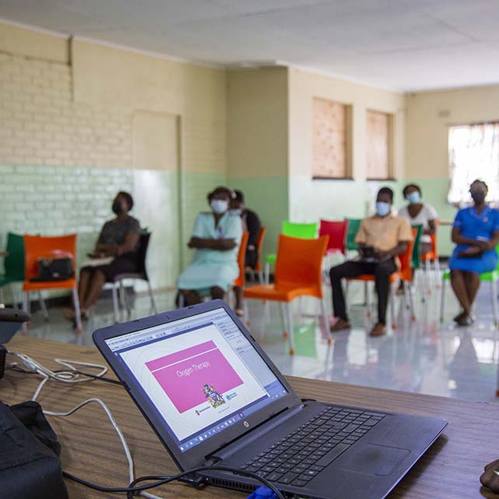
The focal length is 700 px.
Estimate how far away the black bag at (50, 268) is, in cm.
573.4
